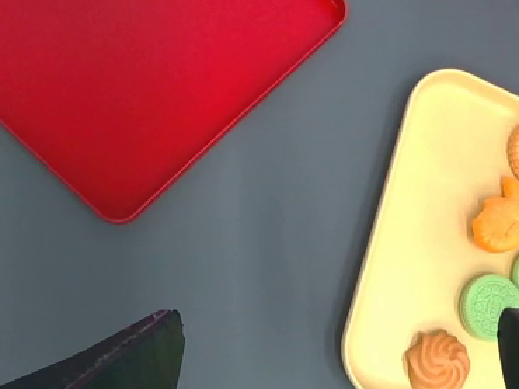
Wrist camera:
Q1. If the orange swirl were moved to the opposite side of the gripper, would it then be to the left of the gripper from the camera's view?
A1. Yes

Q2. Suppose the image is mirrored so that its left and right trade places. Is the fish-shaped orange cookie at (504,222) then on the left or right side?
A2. Left

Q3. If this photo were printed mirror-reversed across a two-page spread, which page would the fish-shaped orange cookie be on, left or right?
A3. Left

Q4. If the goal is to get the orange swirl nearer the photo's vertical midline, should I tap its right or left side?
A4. Right

